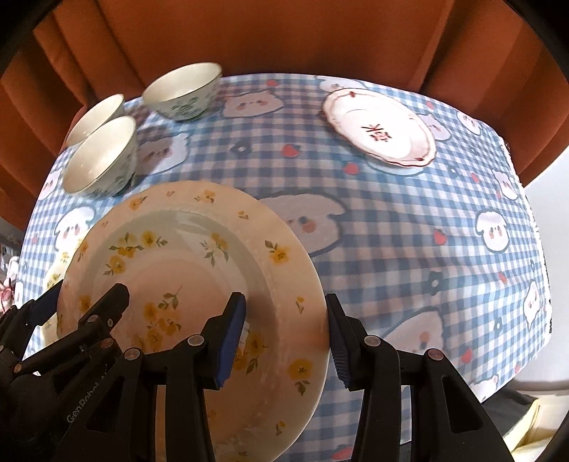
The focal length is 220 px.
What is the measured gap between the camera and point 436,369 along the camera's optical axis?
0.173 ft

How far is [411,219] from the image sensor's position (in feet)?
0.752

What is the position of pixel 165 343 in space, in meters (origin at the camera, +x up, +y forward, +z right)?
(-0.067, 0.120, -0.079)

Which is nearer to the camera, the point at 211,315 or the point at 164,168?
the point at 211,315

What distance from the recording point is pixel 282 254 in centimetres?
11.4

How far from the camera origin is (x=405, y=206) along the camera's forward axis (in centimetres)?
23.7

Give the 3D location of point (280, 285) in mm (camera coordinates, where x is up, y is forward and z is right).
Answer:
(-20, 107, -1)

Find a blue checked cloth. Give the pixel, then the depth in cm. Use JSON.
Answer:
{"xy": [409, 231], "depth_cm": 22.3}

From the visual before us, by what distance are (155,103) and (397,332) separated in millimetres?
393

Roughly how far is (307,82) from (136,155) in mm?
314

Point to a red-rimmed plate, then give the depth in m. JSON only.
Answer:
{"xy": [381, 128], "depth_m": 0.277}

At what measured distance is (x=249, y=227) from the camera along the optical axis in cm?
12.2

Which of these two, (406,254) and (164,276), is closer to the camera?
(164,276)

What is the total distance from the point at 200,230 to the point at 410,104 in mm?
456

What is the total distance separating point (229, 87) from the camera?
0.320 m

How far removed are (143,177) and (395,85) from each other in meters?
0.496

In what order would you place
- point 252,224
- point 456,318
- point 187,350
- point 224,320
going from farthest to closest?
point 456,318 → point 252,224 → point 224,320 → point 187,350

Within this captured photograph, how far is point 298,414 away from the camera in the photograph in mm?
77

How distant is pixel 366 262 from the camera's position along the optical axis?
0.688 feet
